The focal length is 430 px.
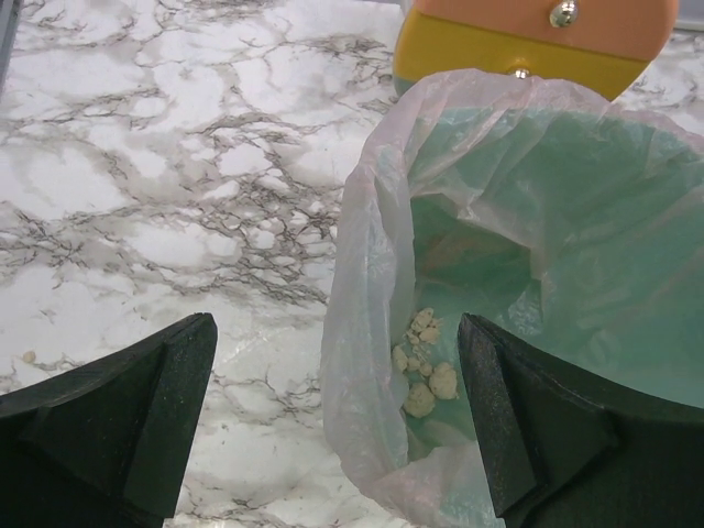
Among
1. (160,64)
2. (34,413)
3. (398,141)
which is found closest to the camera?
(34,413)

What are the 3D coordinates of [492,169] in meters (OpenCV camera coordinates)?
(0.085, -0.062, 0.269)

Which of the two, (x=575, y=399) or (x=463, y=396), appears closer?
(x=575, y=399)

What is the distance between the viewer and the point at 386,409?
18.2 cm

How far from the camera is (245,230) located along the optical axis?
463 millimetres

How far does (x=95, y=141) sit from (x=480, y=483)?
50.0 centimetres

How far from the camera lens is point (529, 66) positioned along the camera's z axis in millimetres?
391

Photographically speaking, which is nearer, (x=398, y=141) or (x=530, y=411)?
(x=530, y=411)

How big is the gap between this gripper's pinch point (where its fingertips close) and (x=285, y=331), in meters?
0.30

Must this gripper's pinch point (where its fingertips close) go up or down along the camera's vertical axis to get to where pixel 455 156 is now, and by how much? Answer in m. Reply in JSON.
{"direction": "up", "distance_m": 0.081}

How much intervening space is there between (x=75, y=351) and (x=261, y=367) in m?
0.18

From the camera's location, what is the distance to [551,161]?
272mm

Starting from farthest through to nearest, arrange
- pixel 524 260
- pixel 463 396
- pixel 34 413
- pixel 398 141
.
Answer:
pixel 463 396 > pixel 524 260 > pixel 398 141 > pixel 34 413

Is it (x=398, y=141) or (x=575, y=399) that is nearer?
(x=575, y=399)

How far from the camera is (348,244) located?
0.690 feet

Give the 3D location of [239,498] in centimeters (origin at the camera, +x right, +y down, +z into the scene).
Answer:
(-10.7, 21.1, 39.3)

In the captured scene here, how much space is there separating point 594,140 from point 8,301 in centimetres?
51.4

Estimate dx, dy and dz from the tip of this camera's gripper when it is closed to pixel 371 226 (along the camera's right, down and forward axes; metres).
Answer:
(0.014, -0.039, 0.053)

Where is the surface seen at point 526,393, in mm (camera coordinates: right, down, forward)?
(36, 26, 92)

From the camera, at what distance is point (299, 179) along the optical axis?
0.49m

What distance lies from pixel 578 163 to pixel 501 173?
49mm

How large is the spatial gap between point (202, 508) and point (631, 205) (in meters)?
0.42

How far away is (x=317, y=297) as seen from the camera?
45.4 centimetres

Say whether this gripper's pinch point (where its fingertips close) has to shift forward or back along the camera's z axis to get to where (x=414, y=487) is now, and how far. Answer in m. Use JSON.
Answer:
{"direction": "forward", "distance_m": 0.024}

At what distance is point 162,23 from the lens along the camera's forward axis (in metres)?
0.52

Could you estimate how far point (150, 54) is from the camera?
50.7 cm

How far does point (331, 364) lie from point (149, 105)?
0.43 meters
